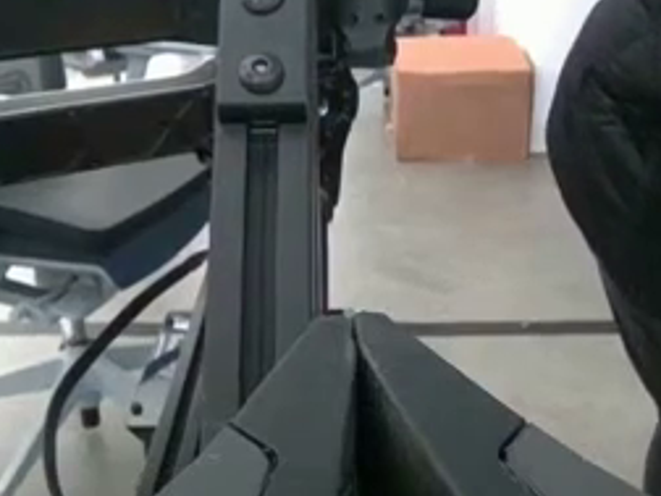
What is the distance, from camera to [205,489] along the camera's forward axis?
0.06 m

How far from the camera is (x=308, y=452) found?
2.72 inches

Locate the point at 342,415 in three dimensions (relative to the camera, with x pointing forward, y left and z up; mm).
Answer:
(77, -1, -15)

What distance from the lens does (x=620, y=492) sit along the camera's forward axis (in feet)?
0.21

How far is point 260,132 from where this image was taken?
7.24 inches

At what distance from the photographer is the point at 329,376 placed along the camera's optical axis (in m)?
0.09

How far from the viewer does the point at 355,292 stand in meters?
2.06

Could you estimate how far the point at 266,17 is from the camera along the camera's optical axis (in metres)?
0.19

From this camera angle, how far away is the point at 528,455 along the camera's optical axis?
0.228 feet

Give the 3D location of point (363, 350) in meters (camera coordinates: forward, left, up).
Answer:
(0.092, -0.003, -0.011)

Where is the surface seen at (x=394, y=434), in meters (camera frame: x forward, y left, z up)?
(0.082, -0.006, -0.018)

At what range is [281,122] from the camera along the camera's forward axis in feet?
0.60
